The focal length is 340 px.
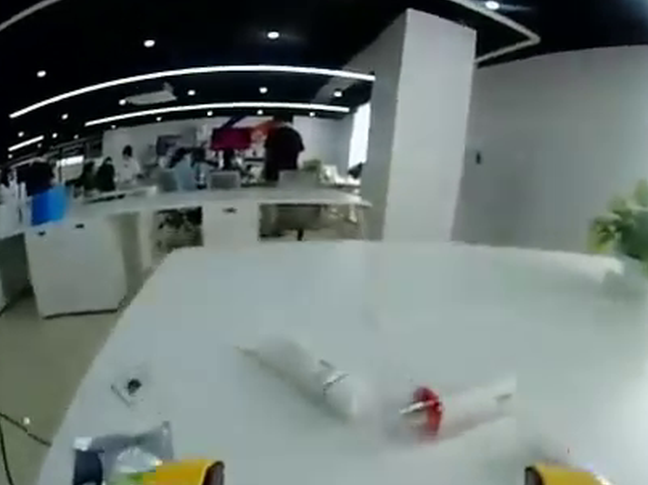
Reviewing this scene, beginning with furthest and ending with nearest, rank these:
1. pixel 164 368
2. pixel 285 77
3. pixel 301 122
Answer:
pixel 301 122, pixel 285 77, pixel 164 368

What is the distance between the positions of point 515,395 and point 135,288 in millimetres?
3057

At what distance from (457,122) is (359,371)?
2.76 meters

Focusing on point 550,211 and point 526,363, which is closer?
point 526,363

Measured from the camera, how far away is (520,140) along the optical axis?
2.71 meters

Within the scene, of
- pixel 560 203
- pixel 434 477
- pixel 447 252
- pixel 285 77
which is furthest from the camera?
pixel 285 77

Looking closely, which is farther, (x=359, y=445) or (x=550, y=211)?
(x=550, y=211)

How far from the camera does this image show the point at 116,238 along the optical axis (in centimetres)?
231.4

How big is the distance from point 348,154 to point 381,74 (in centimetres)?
350.7

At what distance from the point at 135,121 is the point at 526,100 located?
5.85 m

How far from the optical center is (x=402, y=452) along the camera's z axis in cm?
26.3

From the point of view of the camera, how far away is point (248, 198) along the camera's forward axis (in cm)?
243.8

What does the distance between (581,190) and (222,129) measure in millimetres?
4520

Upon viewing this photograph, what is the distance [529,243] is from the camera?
101.85 inches

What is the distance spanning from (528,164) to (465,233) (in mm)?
1063

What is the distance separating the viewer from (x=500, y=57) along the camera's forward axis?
291.5cm

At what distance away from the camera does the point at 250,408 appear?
328mm

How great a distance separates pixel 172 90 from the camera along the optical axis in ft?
17.17

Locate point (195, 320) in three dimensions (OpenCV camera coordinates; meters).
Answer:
(-0.217, 0.119, 0.530)

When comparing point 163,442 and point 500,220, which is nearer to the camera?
point 163,442

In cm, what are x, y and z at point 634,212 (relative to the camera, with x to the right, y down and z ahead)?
(90.6, -15.3, 70.9)

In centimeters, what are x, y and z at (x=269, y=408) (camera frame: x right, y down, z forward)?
(-6.3, 17.3, 32.9)

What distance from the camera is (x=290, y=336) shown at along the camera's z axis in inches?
19.05
